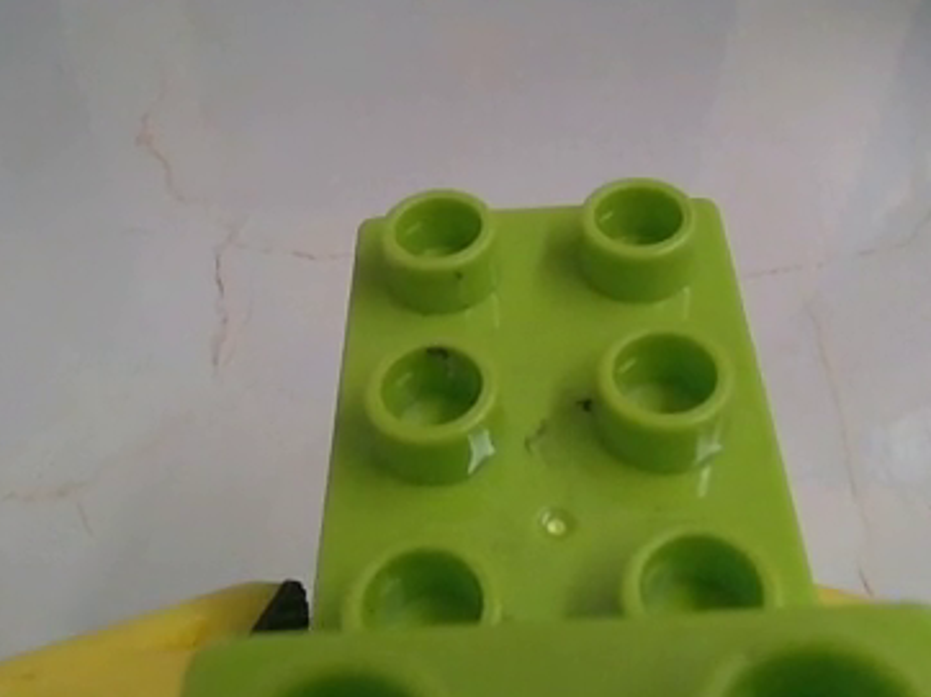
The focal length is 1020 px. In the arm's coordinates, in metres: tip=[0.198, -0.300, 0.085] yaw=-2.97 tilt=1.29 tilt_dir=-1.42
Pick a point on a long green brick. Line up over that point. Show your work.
Long green brick: pixel (561, 389)
Going straight down, the gripper lands at: (527, 634)
Error right in the image ≈ 0.001 m
Error up in the image ≈ 0.008 m
Image right, in the arm's axes = (cos(yaw), sin(yaw)) = (cos(-2.97), sin(-2.97)) = (-0.985, -0.171)
Image up, in the arm's axes = (-sin(yaw), cos(yaw)) = (0.171, -0.985)
Move = error right × image right + error up × image up = 0.001 × (-0.985, -0.171) + 0.008 × (0.171, -0.985) = (0.000, -0.008) m
Target = tip + move = (0.198, -0.300) + (0.000, -0.008) = (0.198, -0.308) m
Distance to move = √(0.000² + (-0.008)²) = 0.008 m
Already lined up (within 0.02 m)? 0.008 < 0.02, so yes
